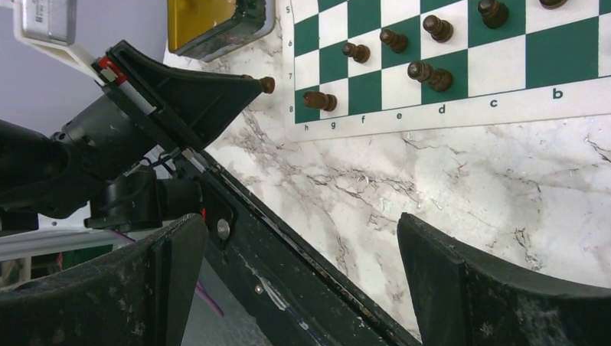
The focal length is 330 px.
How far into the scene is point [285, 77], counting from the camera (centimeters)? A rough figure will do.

38 centimeters

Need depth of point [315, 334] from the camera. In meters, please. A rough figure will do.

0.36 meters

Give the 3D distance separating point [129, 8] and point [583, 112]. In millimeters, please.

672 millimeters

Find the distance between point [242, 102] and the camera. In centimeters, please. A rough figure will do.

31 centimeters

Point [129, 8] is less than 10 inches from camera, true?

no

